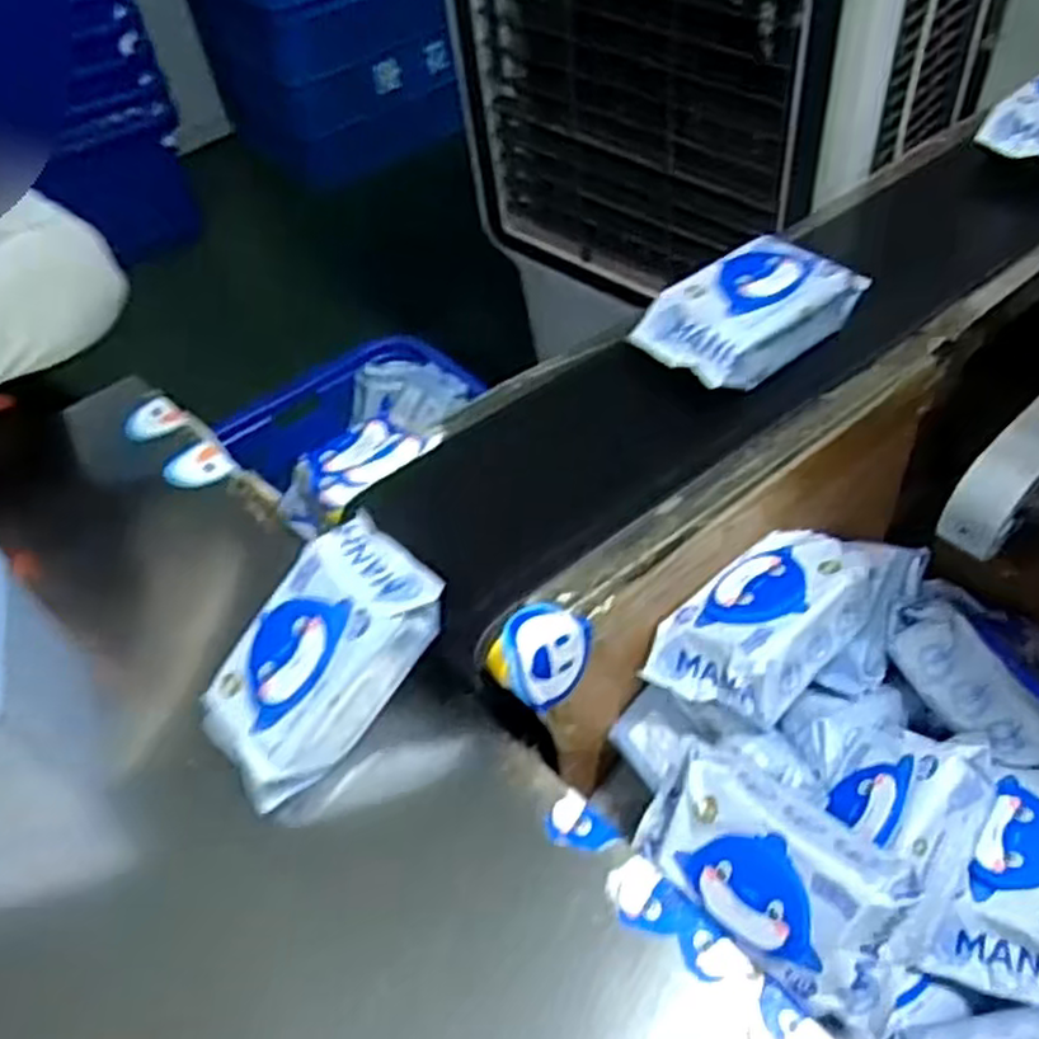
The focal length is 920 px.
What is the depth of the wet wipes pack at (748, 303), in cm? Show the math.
Edges: (627, 338), (869, 280)
Real span ≈ 23.8 cm
Apparent span = √((869 − 627)² + (338 − 280)²) = 249 px
Depth = focal length × real span ÷ apparent span = 920 × 23.8 ÷ 249 = 87.9 cm
